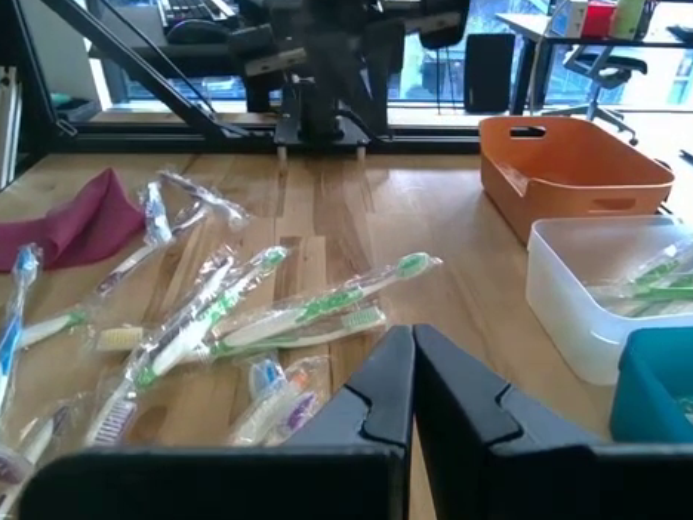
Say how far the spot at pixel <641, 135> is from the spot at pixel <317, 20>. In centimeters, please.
About 353.1 cm
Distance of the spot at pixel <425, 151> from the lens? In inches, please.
About 26.2 in
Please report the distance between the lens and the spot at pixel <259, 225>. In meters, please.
About 0.492 m
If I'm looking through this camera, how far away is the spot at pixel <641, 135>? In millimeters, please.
About 3142 mm
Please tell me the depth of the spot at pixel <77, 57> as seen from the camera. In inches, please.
About 115.2 in
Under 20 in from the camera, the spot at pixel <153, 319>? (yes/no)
Yes
